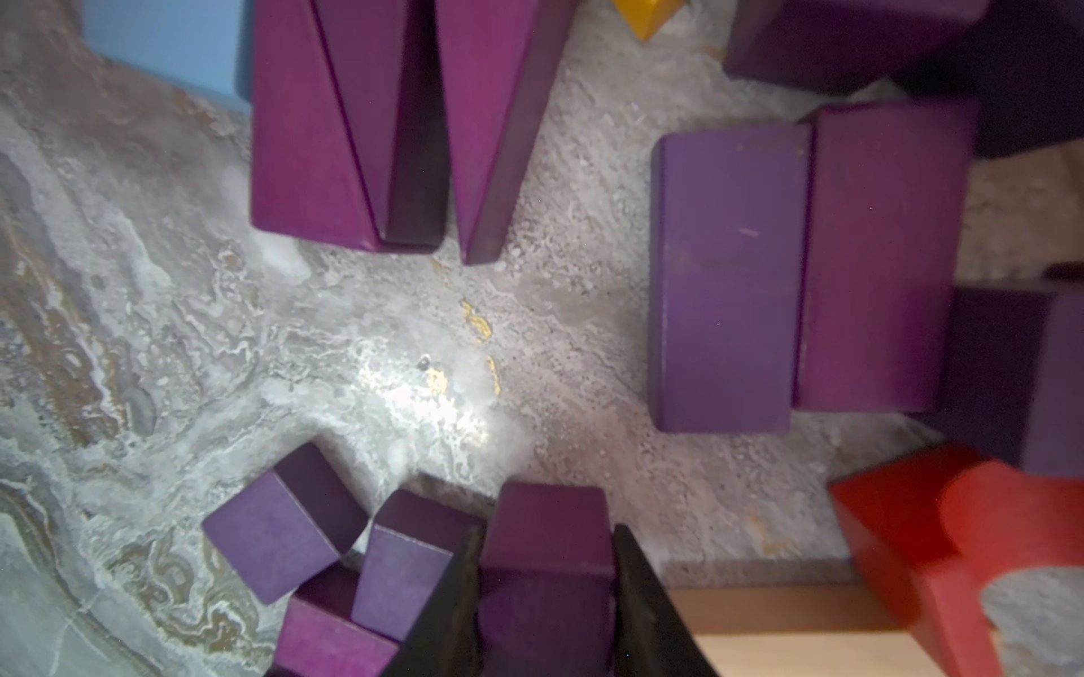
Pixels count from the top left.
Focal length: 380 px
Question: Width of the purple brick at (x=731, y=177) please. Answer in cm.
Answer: 3.0 centimeters

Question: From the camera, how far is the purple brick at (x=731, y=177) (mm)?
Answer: 77 millimeters

